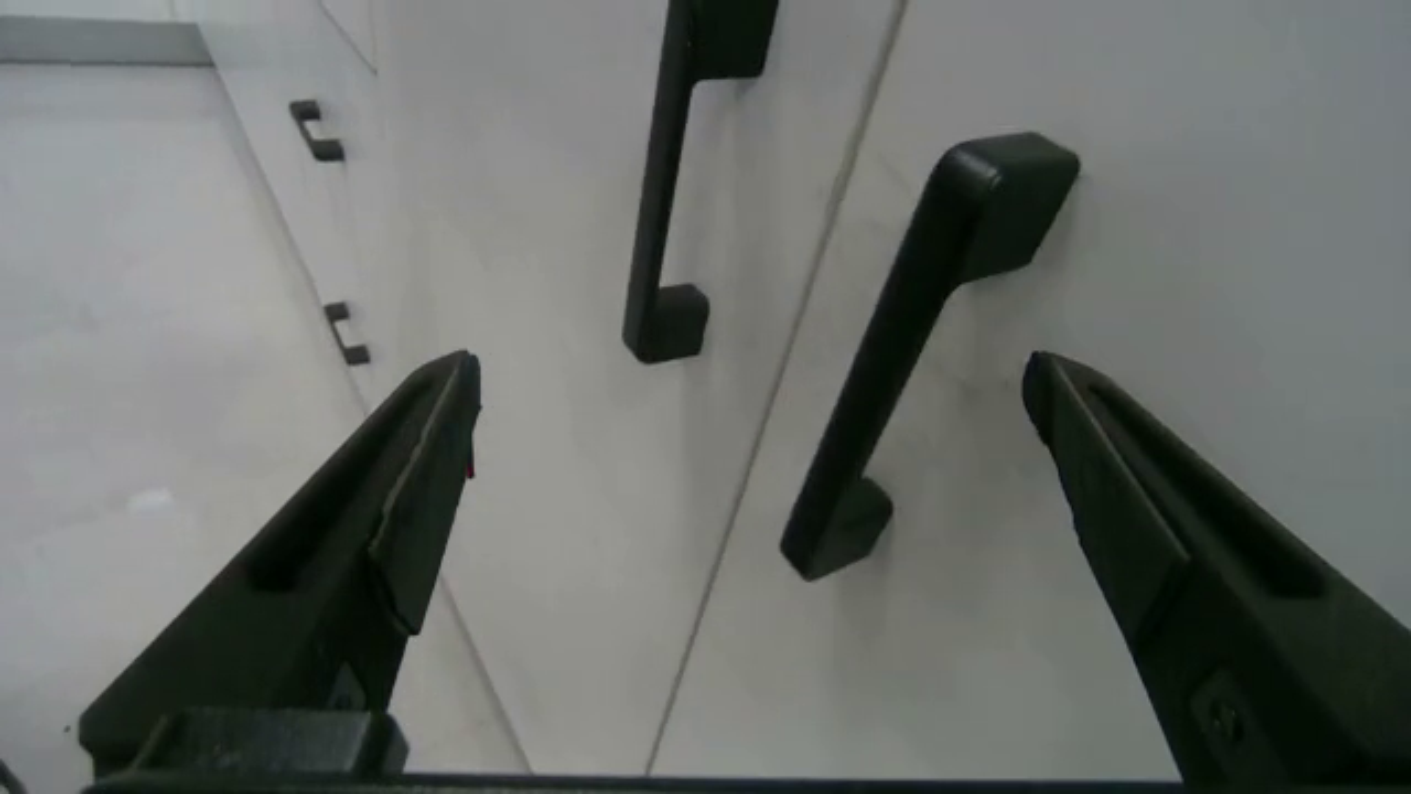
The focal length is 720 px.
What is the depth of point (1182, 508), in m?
0.088
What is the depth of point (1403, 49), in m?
0.090
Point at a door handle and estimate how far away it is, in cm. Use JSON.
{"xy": [1002, 177], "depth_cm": 11.2}
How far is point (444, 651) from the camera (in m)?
0.766
